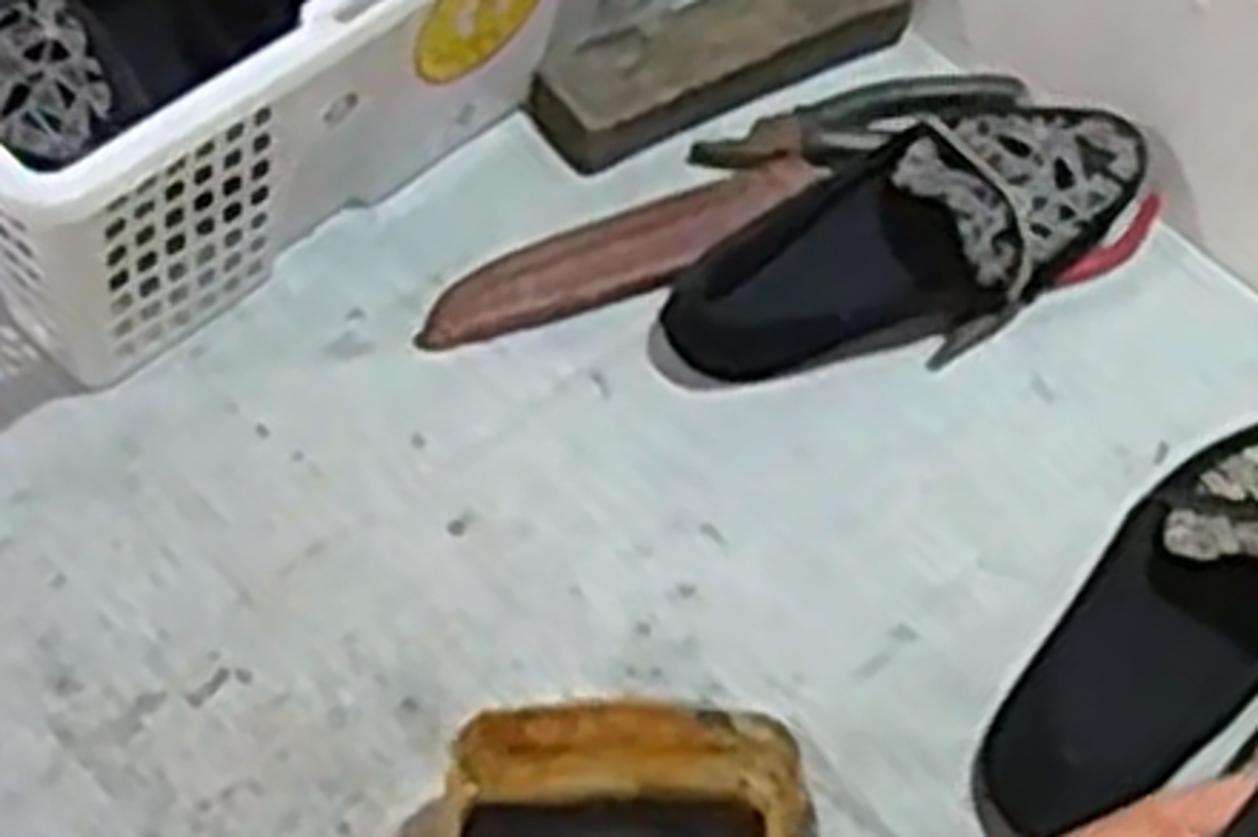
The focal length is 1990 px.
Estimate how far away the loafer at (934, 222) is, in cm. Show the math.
Endpoints: (684, 375), (1134, 123)
Actual size ≈ 23.0 cm
Size in pixels = √((1134 − 684)² + (375 − 123)²) = 516 px
Distance = focal length × actual size ÷ size in pixels = 1990 × 23.0 ÷ 516 = 88.7 cm
